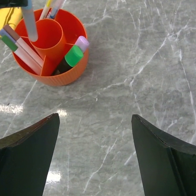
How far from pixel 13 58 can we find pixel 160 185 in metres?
0.445

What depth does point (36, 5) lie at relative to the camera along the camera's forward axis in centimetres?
45.3

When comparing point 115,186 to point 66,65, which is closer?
point 66,65

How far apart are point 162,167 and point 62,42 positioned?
0.279m

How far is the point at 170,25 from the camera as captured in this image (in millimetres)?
423

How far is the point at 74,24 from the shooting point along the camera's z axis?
0.344 metres

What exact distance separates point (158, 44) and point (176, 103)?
156 mm

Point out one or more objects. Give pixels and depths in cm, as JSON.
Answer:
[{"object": "pot", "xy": [53, 77], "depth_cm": 30.9}, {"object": "pen", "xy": [29, 20], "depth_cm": 21.0}]

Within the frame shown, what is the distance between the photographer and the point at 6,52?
1.391 feet

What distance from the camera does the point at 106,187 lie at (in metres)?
0.343

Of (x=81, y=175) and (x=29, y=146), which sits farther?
(x=81, y=175)

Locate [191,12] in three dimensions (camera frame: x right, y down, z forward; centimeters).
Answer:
(25.0, -22.8, 42.9)

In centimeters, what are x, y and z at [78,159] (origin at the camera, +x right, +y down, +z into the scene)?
(-4.2, 13.5, 35.8)

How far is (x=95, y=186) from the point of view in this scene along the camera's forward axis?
1.129ft

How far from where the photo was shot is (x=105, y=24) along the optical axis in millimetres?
431

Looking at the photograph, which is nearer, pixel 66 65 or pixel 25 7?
pixel 25 7

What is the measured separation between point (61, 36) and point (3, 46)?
0.206 meters

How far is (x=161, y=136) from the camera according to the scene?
0.089 meters
